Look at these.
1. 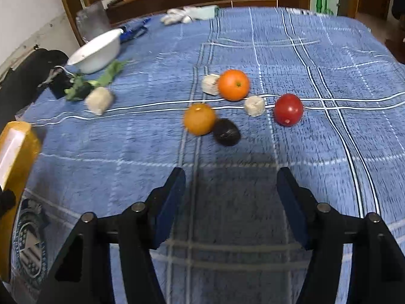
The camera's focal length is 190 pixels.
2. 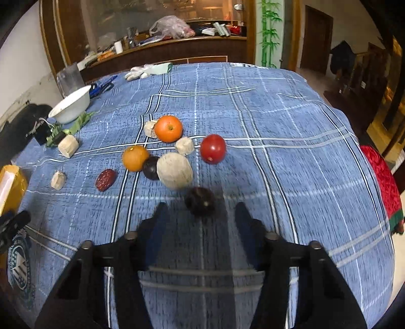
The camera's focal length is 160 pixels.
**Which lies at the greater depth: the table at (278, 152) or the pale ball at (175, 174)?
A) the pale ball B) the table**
B) the table

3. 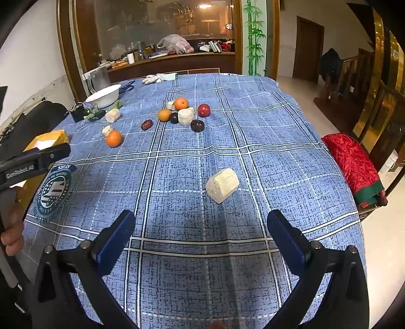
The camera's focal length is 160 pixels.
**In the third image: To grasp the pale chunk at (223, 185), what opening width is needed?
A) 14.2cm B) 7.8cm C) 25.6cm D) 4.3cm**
D) 4.3cm

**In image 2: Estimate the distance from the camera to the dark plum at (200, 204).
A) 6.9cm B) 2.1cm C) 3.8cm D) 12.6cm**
D) 12.6cm

